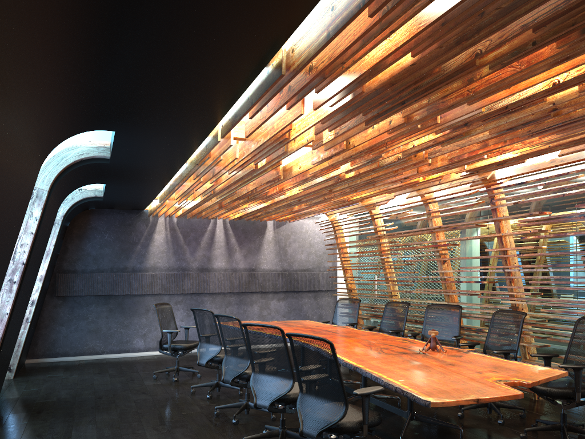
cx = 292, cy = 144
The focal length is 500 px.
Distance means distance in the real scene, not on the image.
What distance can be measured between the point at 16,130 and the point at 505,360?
471 cm

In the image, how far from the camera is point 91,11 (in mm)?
2832

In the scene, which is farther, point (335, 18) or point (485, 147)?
point (485, 147)

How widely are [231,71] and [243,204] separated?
5.78 metres

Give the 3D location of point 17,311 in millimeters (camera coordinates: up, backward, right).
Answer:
(-2016, -6033, -3305)

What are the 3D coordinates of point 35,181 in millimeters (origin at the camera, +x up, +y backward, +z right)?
(-341, -4601, -2364)

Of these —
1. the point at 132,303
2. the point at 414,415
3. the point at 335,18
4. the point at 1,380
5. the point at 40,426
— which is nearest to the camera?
the point at 335,18

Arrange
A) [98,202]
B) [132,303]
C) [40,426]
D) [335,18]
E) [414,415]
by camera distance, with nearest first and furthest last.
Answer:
[335,18], [414,415], [40,426], [98,202], [132,303]

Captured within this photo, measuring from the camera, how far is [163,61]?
351cm

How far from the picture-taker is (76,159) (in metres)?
6.12

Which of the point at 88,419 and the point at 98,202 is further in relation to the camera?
the point at 98,202

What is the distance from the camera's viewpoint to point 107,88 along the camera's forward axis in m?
3.95

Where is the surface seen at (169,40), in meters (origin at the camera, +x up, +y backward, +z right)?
(0.67, -3.22, -0.79)

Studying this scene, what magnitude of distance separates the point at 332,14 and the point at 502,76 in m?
1.37

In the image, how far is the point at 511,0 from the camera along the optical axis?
251cm

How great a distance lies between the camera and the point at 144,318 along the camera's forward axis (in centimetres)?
1054

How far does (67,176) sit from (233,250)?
586 centimetres

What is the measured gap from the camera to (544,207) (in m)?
7.31

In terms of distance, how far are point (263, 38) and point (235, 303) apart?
30.3 ft

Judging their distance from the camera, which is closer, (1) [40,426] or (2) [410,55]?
(2) [410,55]

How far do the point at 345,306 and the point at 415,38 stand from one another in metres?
7.31

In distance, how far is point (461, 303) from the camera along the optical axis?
727 cm

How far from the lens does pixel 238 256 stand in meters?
11.6
